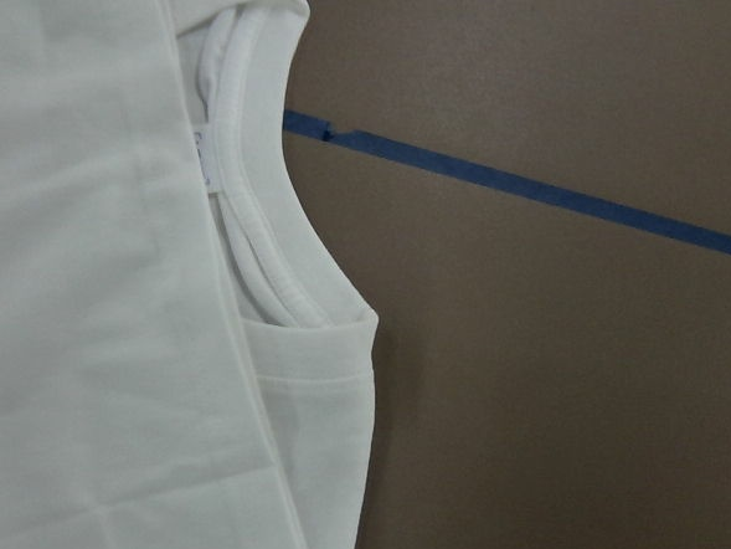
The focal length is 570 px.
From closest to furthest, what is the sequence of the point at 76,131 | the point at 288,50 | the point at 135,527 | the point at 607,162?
the point at 135,527 < the point at 76,131 < the point at 288,50 < the point at 607,162

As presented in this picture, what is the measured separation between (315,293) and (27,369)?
4.23 inches

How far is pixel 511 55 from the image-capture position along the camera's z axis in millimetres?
284

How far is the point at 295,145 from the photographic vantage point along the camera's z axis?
0.252 metres

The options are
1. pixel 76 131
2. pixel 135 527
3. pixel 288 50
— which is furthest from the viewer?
pixel 288 50

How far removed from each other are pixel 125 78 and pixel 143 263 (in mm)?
79

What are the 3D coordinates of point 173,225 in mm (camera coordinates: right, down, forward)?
(-76, -19, 228)

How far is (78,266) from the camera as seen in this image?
0.715 ft

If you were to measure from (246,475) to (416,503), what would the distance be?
0.069 m

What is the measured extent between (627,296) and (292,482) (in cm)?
17.4

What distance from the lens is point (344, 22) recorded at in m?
0.269

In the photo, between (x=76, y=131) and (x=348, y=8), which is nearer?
(x=76, y=131)

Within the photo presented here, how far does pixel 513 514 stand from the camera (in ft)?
0.780

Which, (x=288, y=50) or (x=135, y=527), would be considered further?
(x=288, y=50)

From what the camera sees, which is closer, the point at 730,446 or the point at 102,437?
the point at 102,437

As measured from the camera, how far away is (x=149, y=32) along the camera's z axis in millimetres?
244

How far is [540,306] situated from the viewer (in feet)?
0.852

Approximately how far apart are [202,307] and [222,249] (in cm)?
2.6

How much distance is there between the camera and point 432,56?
0.275 metres

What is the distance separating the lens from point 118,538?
204 mm

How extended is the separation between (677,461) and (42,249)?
0.281 metres

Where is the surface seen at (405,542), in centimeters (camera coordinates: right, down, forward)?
(1.6, 10.5, 22.7)

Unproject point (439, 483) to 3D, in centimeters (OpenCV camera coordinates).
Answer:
(3.0, 8.5, 23.5)
